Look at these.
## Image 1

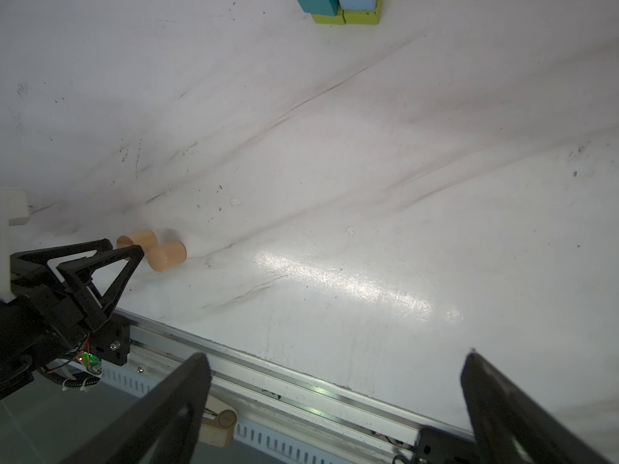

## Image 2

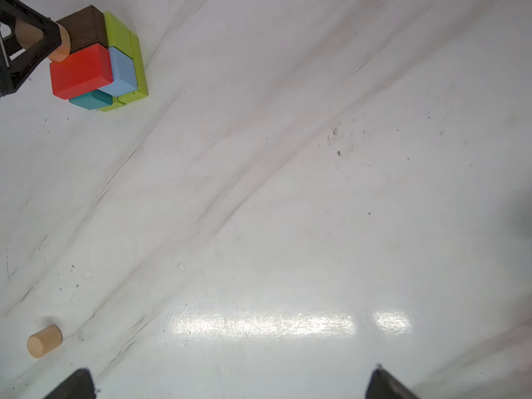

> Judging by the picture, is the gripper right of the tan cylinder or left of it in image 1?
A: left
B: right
B
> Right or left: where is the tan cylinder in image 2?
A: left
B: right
A
